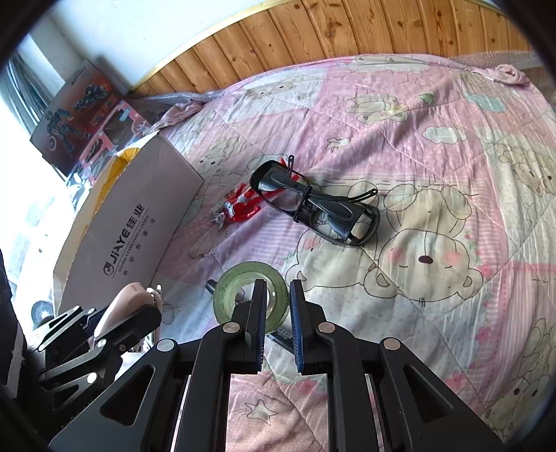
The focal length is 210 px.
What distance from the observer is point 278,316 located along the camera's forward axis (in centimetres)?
11.8

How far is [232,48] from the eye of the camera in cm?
44.1

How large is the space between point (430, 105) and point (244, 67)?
52.3 centimetres

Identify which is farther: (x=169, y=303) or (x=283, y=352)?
(x=169, y=303)

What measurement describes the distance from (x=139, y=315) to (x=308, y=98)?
42.5cm

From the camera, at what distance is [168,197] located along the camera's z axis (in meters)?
0.285

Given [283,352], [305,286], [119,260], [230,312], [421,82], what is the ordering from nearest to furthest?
[230,312] < [283,352] < [305,286] < [119,260] < [421,82]

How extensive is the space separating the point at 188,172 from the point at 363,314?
0.306m

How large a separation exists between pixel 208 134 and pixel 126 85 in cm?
65.2

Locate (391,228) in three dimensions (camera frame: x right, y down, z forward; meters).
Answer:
(0.107, -0.001, 0.177)

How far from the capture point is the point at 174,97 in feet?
2.043

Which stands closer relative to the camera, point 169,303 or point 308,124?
point 169,303

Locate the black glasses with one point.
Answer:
(313,212)

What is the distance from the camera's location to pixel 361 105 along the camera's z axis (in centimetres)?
28.8

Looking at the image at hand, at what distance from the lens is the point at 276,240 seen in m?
0.224

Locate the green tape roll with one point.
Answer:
(250, 296)

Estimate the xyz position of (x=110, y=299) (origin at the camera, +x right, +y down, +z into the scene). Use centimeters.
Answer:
(-22.2, 9.3, 21.4)

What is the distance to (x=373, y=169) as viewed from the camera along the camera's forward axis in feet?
0.715

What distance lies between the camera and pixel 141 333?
0.353 ft
